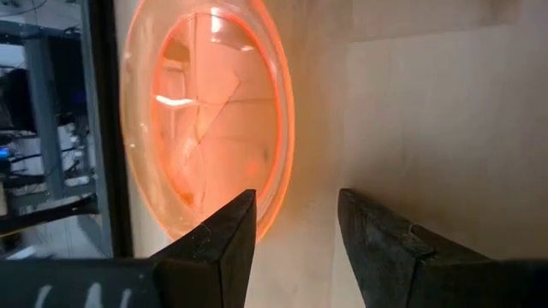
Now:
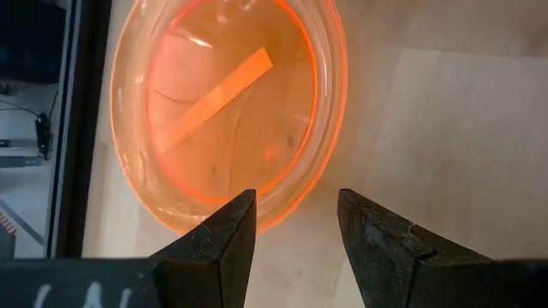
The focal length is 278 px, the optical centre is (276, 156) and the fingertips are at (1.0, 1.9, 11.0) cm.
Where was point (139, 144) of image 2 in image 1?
[152, 173]
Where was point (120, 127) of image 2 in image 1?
[135, 160]
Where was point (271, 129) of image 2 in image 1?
[248, 146]
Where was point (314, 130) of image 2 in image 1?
[283, 143]
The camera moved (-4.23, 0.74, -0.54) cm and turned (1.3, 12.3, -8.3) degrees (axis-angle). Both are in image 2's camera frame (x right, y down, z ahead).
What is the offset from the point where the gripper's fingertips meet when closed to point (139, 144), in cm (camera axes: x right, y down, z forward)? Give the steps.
In image 1: (152, 173)
Lens distortion: small
With the camera's turn undone = (152, 173) rotated by (-1.3, -12.3, 8.3) degrees = (70, 157)
Disparity in x = 70 - 139 = -69 px
Pixels from centre = 70 - 276 = -206 px
Depth = (focal length * move right - pixels from centre * move ahead) / disparity = (278 * (-4.23) - (-206) * (-0.54)) / (-69) = (-1175.94 - 111.24) / (-69) = -1287.18 / (-69) = 18.7 cm
Right of the camera = (x - centre x) * depth / focal length = (139 - 276) * 18.7 / 278 = -9.2 cm
Down from the camera = (y - centre y) * depth / focal length = (144 - 156) * 18.7 / 278 = -0.8 cm
From the fingertips = (right, down, depth) - fingertips = (-9.2, -0.8, 18.7) - (1.0, 1.9, 11.0) = (-10.2, -2.7, 7.7) cm
Between the fingers? no
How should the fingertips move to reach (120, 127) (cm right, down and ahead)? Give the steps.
In image 1: (135, 160)
Lens distortion: small
With the camera's turn undone = (135, 160) rotated by (-1.3, -12.3, 8.3) degrees = (50, 139)
Disparity in x = 50 - 120 = -70 px
Pixels from centre = 50 - 276 = -226 px
Depth = (focal length * move right - pixels from centre * move ahead) / disparity = (278 * (-4.23) - (-226) * (-0.54)) / (-70) = (-1175.94 - 122.04) / (-70) = -1297.98 / (-70) = 18.5 cm
Right of the camera = (x - centre x) * depth / focal length = (120 - 276) * 18.5 / 278 = -10.4 cm
Down from the camera = (y - centre y) * depth / focal length = (127 - 156) * 18.5 / 278 = -1.9 cm
From the fingertips = (right, down, depth) - fingertips = (-10.4, -1.9, 18.5) - (1.0, 1.9, 11.0) = (-11.4, -3.8, 7.5) cm
Between the fingers? no
